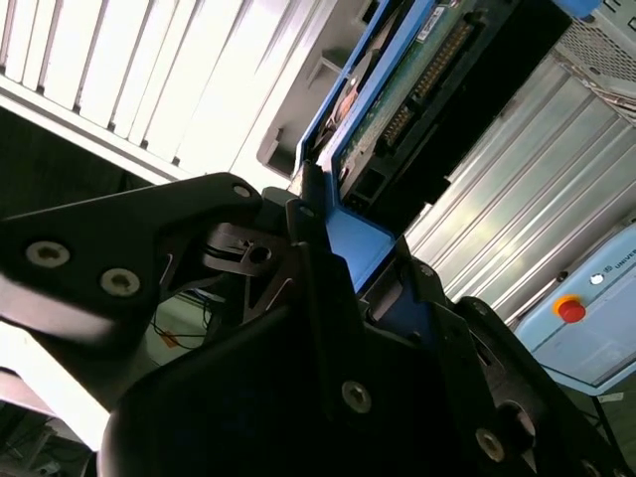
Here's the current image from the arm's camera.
The teach pendant located at (x=606, y=342) and the red button located at (x=569, y=310) sit about 13.1 centimeters from each other.
From the viewpoint of this photo, the teach pendant located at (x=606, y=342) is 56.1 centimeters away.
Judging by eye, the red button located at (x=569, y=310) is 49.5 centimeters from the camera.
